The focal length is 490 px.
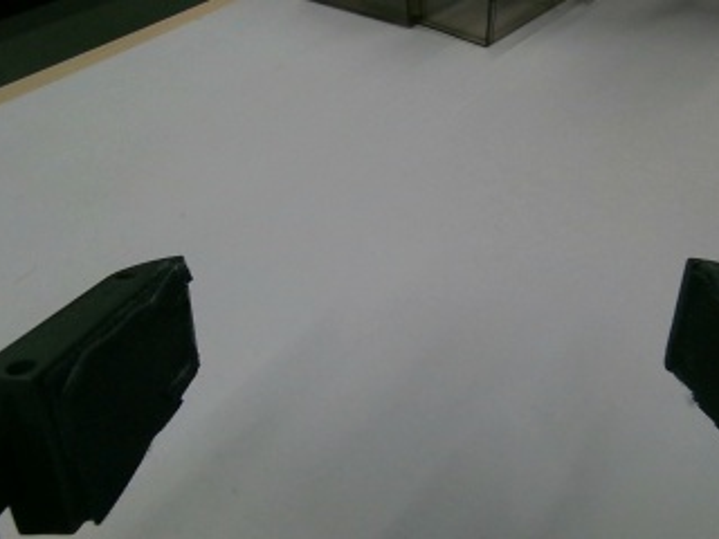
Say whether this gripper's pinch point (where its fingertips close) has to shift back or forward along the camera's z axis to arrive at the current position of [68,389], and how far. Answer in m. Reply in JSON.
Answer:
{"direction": "back", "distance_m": 0.048}

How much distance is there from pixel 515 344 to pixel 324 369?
0.220 feet

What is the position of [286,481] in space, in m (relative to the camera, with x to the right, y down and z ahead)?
(-0.022, 0.064, 0.147)

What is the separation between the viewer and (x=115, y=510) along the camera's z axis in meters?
0.150

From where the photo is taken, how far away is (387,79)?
309 mm

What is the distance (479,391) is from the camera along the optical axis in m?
0.156

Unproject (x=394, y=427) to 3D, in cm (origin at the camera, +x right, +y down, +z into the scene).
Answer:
(1.1, 5.0, 15.3)

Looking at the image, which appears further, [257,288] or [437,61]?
[437,61]

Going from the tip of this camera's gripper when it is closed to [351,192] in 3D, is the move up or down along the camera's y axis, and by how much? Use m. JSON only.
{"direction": "up", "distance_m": 0.039}

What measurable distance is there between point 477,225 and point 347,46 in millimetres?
211

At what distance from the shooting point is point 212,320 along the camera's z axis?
195 millimetres

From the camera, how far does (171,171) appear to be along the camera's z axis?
0.271 meters

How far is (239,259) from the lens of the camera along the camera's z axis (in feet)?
0.711

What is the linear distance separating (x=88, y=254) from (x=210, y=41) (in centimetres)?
23.5

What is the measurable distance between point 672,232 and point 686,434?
0.089 metres

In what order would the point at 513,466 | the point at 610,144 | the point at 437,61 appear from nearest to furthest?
the point at 513,466 → the point at 610,144 → the point at 437,61

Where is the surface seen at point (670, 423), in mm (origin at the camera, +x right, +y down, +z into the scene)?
(94, 46, 139)

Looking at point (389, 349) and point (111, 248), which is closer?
point (389, 349)

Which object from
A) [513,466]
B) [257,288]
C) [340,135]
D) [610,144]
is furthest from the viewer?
[340,135]

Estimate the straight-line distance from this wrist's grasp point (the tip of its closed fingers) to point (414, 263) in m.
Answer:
0.089

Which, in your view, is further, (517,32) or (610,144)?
(517,32)

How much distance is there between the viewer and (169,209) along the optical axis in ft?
0.815

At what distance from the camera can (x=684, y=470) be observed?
0.426 ft

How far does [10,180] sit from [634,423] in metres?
0.331

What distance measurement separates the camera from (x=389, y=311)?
0.606 feet

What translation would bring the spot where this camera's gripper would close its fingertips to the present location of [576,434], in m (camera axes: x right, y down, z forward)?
(0.047, 0.048, 0.032)

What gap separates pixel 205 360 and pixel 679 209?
0.201m
